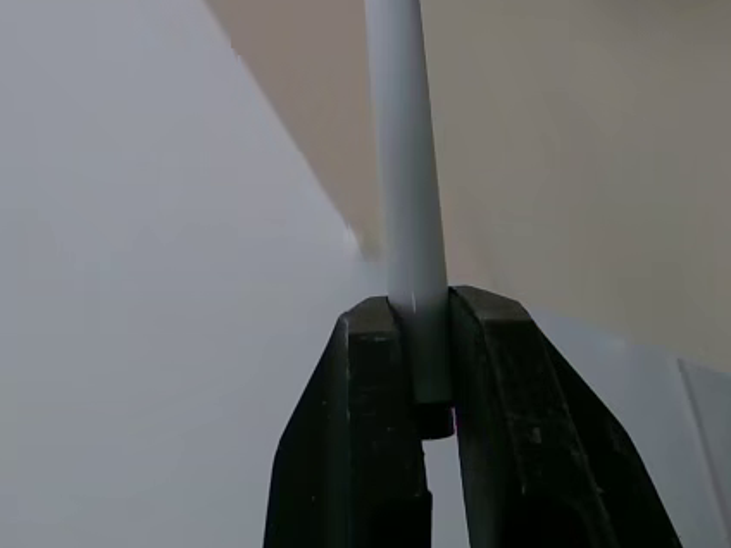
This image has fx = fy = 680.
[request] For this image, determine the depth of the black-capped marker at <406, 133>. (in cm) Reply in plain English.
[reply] The black-capped marker at <406, 133> is at a depth of 9.8 cm.
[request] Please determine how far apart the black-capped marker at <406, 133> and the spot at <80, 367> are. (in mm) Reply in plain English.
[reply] Straight-line distance, the black-capped marker at <406, 133> to the spot at <80, 367>: 559 mm.
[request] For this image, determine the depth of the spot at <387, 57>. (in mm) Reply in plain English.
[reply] Seen from the camera, the spot at <387, 57> lies at a depth of 100 mm.
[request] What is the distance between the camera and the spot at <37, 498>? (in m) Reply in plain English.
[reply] The spot at <37, 498> has a depth from the camera of 0.581 m.
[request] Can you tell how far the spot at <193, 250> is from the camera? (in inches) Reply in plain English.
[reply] The z-distance from the camera to the spot at <193, 250> is 25.1 in.
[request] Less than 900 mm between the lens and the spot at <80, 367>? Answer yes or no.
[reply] Yes
